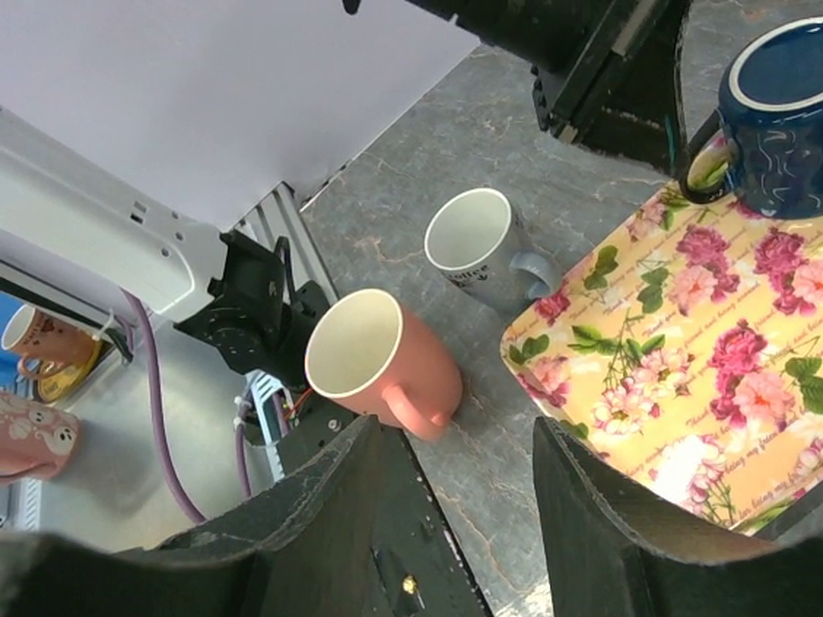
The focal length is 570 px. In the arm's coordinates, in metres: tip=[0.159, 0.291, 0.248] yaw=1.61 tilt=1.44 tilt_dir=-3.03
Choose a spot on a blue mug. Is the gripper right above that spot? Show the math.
Blue mug: at (806, 91)
Where the gripper would land: (658, 572)
Gap right in the picture ≈ 0.141 m
Gap up in the picture ≈ 0.218 m
Picture right, in the arm's axes = (cos(yaw), sin(yaw)) = (cos(1.61), sin(1.61)) = (-0.039, 0.999)
Picture up, in the arm's axes = (-sin(yaw), cos(yaw)) = (-0.999, -0.039)
Move = gap right × picture right + gap up × picture up = 0.141 × (-0.039, 0.999) + 0.218 × (-0.999, -0.039) = (-0.223, 0.132) m
Goal = tip + move = (0.159, 0.291) + (-0.223, 0.132) = (-0.064, 0.423) m
Length of the move = √((-0.223)² + 0.132²) = 0.259 m
Lined up (within 0.02 m)? 0.259 ≥ 0.02, so no
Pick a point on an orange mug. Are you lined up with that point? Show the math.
Orange mug: at (406, 379)
Where the gripper would land: (658, 572)
Gap right in the picture ≈ -0.121 m
Gap up in the picture ≈ 0.119 m
Picture right, in the arm's axes = (cos(yaw), sin(yaw)) = (cos(1.61), sin(1.61)) = (-0.039, 0.999)
Picture up, in the arm's axes = (-sin(yaw), cos(yaw)) = (-0.999, -0.039)
Move = gap right × picture right + gap up × picture up = -0.121 × (-0.039, 0.999) + 0.119 × (-0.999, -0.039) = (-0.114, -0.126) m
Goal = tip + move = (0.159, 0.291) + (-0.114, -0.126) = (0.045, 0.165) m
Length of the move = √((-0.114)² + (-0.126)²) = 0.170 m
Lined up (within 0.02 m)? 0.170 ≥ 0.02, so no
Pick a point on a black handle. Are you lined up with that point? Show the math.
Black handle: at (708, 130)
Where the gripper would land: (658, 572)
Gap right in the picture ≈ 0.095 m
Gap up in the picture ≈ 0.288 m
Picture right, in the arm's axes = (cos(yaw), sin(yaw)) = (cos(1.61), sin(1.61)) = (-0.039, 0.999)
Picture up, in the arm's axes = (-sin(yaw), cos(yaw)) = (-0.999, -0.039)
Move = gap right × picture right + gap up × picture up = 0.095 × (-0.039, 0.999) + 0.288 × (-0.999, -0.039) = (-0.291, 0.084) m
Goal = tip + move = (0.159, 0.291) + (-0.291, 0.084) = (-0.132, 0.375) m
Length of the move = √((-0.291)² + 0.084²) = 0.303 m
Lined up (within 0.02 m)? 0.303 ≥ 0.02, so no
